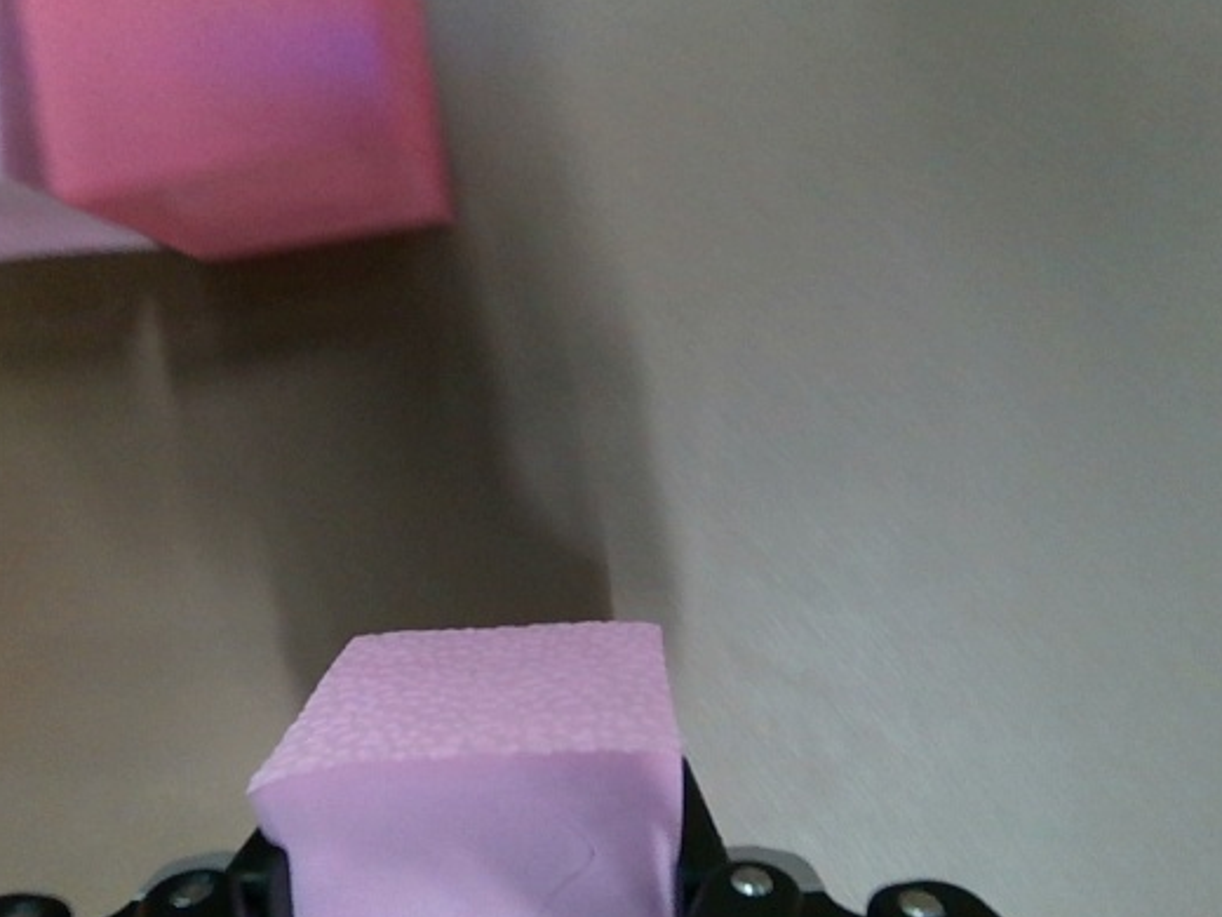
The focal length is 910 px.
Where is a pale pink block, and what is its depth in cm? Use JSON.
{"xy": [471, 795], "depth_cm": 11.6}
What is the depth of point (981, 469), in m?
0.20
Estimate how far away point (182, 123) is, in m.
0.15
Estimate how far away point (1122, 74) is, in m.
0.20
